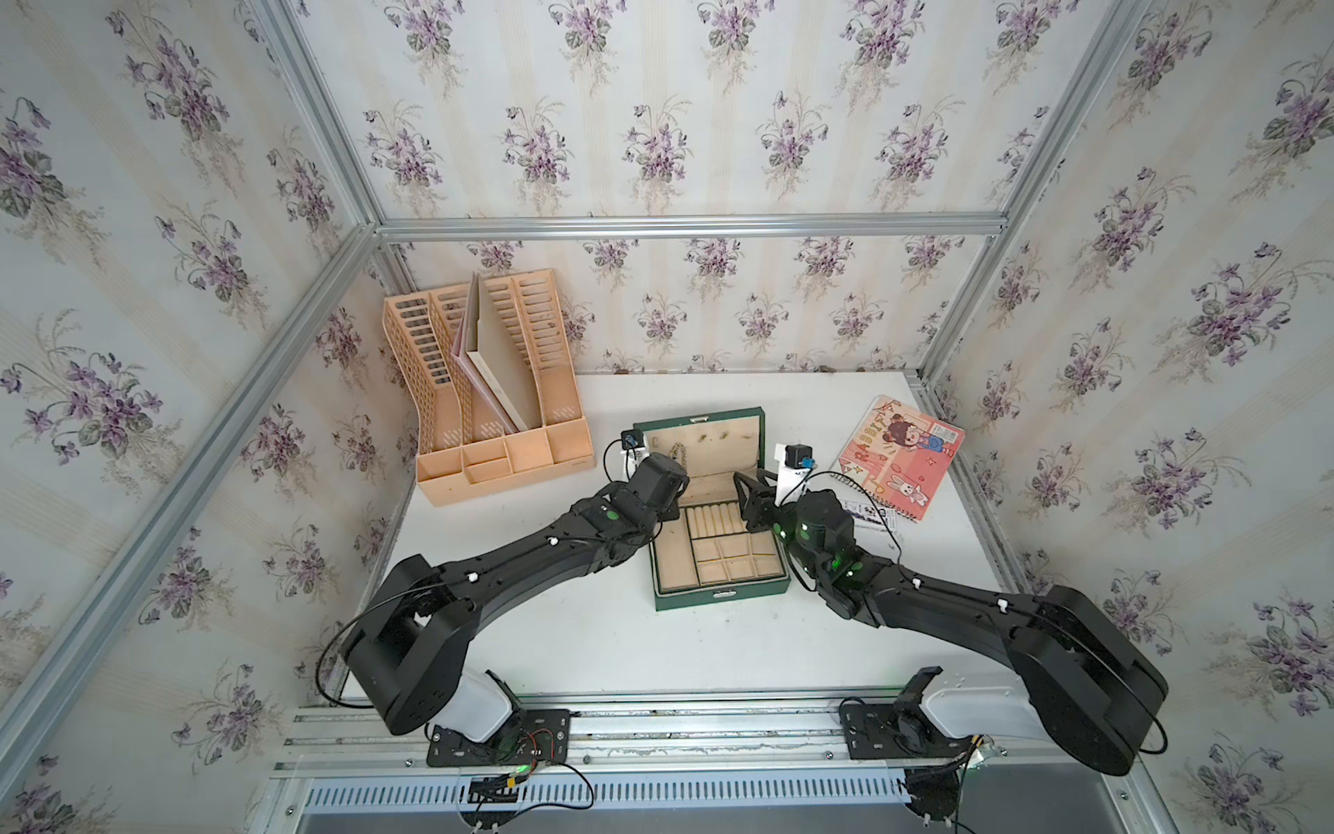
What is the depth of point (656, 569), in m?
0.860
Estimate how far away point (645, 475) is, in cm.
65.1
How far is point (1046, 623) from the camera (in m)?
0.473
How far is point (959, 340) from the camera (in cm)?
116.1
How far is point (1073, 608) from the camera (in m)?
0.456
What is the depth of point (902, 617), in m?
0.581
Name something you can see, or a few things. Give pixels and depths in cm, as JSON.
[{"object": "white pen package", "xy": [866, 516], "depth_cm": 97.0}, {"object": "beige folder in organizer", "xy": [497, 353], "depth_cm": 102.9}, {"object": "pink cartoon spiral notebook", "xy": [898, 456], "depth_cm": 107.3}, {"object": "peach plastic file organizer", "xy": [481, 372], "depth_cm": 87.6}, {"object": "aluminium front rail", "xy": [747, 737], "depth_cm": 76.0}]
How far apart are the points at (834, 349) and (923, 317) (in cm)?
20.4
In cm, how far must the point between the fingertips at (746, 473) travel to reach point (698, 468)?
11.2
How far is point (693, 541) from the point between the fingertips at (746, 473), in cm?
16.1
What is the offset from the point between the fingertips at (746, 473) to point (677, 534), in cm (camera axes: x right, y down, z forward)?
-11.3, 11.8, 8.0
